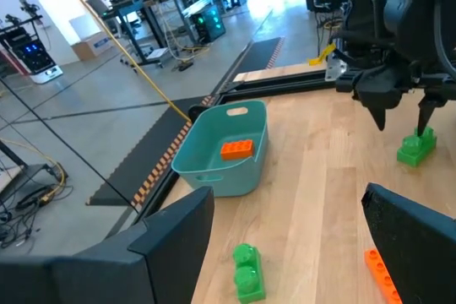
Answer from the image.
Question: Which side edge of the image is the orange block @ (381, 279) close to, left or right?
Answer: Right

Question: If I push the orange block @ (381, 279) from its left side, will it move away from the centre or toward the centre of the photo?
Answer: Away from the centre

